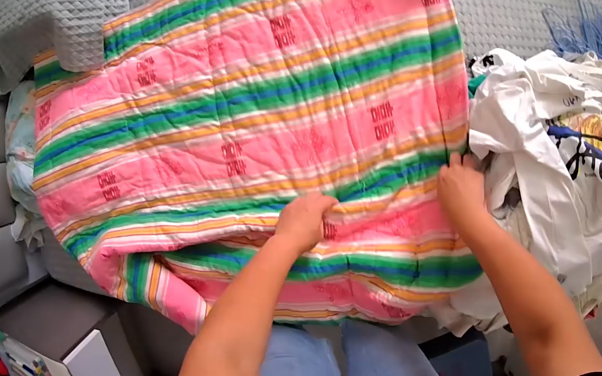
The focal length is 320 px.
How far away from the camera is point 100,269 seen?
57.0 cm

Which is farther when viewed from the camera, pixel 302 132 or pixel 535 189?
pixel 302 132

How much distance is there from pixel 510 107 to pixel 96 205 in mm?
814

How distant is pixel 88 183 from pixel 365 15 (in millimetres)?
660

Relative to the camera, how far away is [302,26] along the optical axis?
21.27 inches

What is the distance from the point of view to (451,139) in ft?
1.734

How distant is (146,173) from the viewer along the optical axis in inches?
24.43

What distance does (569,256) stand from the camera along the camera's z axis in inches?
14.54

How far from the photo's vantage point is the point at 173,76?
0.582 m

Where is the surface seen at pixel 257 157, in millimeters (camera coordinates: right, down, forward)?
(-83, -57, 600)

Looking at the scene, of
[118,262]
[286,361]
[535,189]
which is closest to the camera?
[535,189]

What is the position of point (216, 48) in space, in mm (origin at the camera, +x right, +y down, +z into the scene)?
(-174, -263, 567)

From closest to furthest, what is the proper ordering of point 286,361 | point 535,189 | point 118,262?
1. point 535,189
2. point 286,361
3. point 118,262

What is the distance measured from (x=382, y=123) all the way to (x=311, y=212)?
0.208 meters

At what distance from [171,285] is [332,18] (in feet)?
2.047

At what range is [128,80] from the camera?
1.882 feet

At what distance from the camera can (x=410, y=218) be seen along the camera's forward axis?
0.569m

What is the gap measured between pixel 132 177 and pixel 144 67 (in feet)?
0.739

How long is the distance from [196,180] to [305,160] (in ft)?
0.742

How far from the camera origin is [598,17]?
452mm

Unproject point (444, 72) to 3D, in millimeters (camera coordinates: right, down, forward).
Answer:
(258, -212, 518)

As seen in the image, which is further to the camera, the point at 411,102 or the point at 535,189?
the point at 411,102
